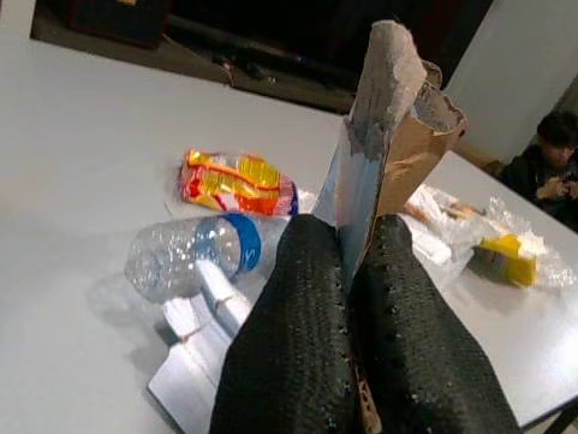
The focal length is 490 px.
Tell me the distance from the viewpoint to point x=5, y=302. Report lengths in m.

0.291 m

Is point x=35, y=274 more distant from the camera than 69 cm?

No

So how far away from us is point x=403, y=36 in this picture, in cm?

8.1 cm

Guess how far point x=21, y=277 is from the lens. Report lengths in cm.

31.3 cm

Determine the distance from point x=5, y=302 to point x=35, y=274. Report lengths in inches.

1.2 in

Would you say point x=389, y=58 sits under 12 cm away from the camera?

Yes

